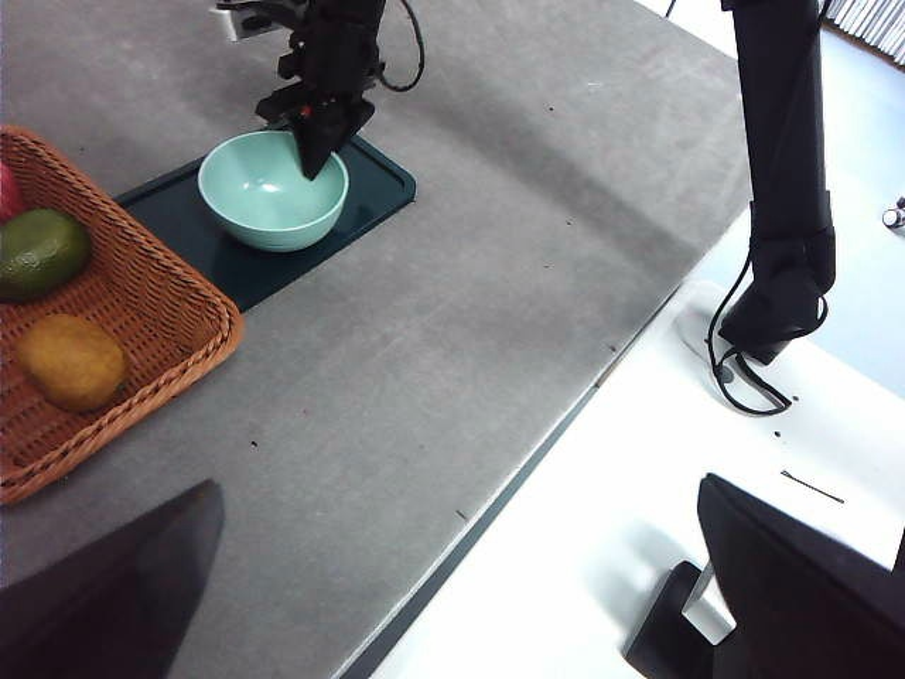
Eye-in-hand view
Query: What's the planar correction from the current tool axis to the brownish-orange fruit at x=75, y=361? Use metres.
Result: It's 0.251 metres to the left and 0.088 metres down in the gripper's frame.
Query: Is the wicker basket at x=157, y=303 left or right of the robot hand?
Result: Going by the photo, left.
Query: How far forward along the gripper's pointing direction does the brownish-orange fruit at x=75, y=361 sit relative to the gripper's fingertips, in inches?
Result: It's 11.0 inches.
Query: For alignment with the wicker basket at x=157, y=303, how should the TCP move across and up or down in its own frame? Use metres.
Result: To line the gripper up with the wicker basket at x=157, y=303 in its own frame, it should move 0.230 metres to the left and 0.072 metres down.
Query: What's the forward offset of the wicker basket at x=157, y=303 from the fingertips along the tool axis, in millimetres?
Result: 357 millimetres or so.
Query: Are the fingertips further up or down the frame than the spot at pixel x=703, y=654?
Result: The fingertips are further up in the frame.
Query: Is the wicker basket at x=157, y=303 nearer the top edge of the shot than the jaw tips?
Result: Yes.
